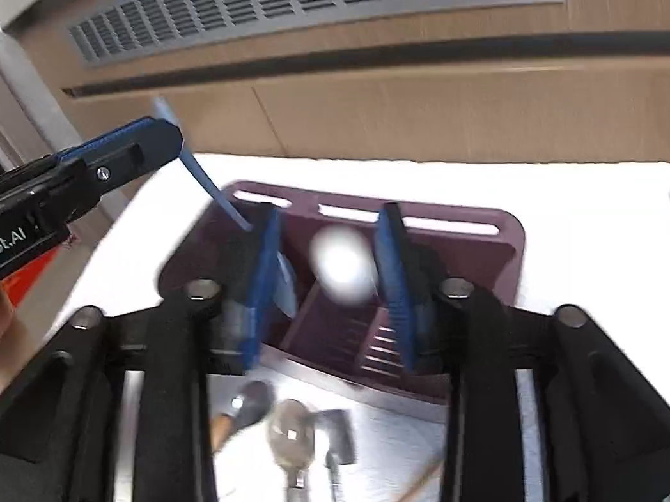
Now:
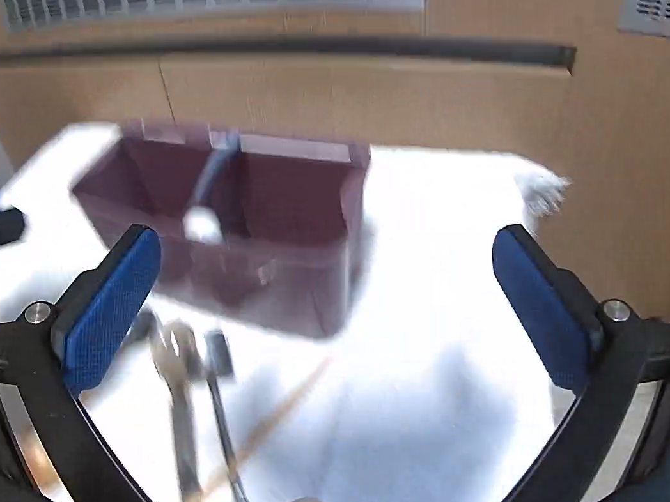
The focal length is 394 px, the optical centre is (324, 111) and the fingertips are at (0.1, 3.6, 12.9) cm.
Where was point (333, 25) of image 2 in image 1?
[454, 28]
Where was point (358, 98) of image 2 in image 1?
[492, 110]
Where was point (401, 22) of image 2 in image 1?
[537, 16]
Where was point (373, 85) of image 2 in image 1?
[508, 94]
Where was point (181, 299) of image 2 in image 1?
[302, 375]
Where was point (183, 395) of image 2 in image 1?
[299, 477]
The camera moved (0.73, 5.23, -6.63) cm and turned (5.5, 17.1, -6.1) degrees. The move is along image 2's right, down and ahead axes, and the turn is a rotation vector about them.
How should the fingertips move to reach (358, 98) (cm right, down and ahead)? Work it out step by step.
Match in image 1: (492, 110)
Lens distortion: small
Without the rotation = (492, 110) rotated by (-5.5, -17.1, 6.1) degrees = (363, 157)
Parallax in y = 157 - 98 = 59 px
Pixels from centre = 157 - 111 = 46 px
Depth = (focal length × move down - pixels from centre × move ahead) / parallax = (394 × 5.23 - 46 × (-6.63)) / 59 = (2060.62 - (-304.98)) / 59 = 2365.6 / 59 = 40.1 cm
Right of the camera = (x - centre x) × depth / focal length = (358 - 324) × 40.1 / 394 = 3.5 cm
Down from the camera = (y - centre y) × depth / focal length = (98 - 111) × 40.1 / 394 = -1.3 cm
From the fingertips = (right, down, depth) - fingertips = (3.5, -1.3, 40.1) - (0.1, 3.6, 12.9) = (3.4, -4.9, 27.2) cm
Between the fingers? no
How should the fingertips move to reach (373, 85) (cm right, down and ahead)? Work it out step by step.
Match in image 1: (508, 94)
Lens distortion: large, but it has little effect on this depth
Without the rotation = (508, 94) rotated by (-5.5, -17.1, 6.1) degrees = (378, 144)
Parallax in y = 144 - 85 = 59 px
Pixels from centre = 144 - 111 = 33 px
Depth = (focal length × move down - pixels from centre × move ahead) / parallax = (394 × 5.23 - 33 × (-6.63)) / 59 = (2060.62 - (-218.79)) / 59 = 2279.41 / 59 = 38.6 cm
Right of the camera = (x - centre x) × depth / focal length = (373 - 324) × 38.6 / 394 = 4.8 cm
Down from the camera = (y - centre y) × depth / focal length = (85 - 111) × 38.6 / 394 = -2.5 cm
From the fingertips = (right, down, depth) - fingertips = (4.8, -2.5, 38.6) - (0.1, 3.6, 12.9) = (4.7, -6.1, 25.7) cm
Between the fingers? no
